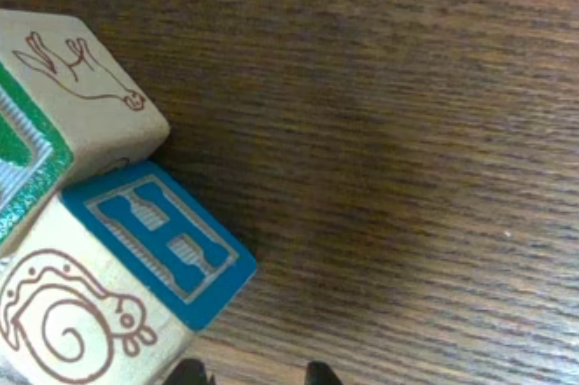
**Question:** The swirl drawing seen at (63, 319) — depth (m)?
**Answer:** Seen from the camera, the swirl drawing seen at (63, 319) lies at a depth of 0.088 m.

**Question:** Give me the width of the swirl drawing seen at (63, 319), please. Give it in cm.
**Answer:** The width of the swirl drawing seen at (63, 319) is 2.1 cm.

